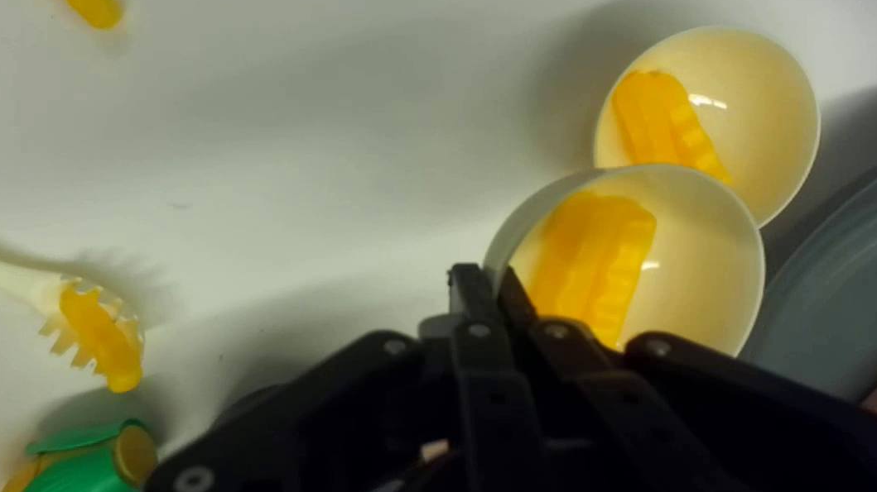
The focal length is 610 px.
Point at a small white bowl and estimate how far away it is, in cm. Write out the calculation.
Position in the image: (742, 75)
Edge pixels: (670, 36), (807, 173)
Size in the image = √((807 - 670)² + (173 - 36)²) = 194 px
Physical size ≈ 7.3 cm
Distance = focal length × physical size / size in the image = 610 × 7.3 / 194 = 23.0 cm
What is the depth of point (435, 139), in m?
0.259
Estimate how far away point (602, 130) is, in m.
0.244
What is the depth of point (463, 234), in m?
0.271
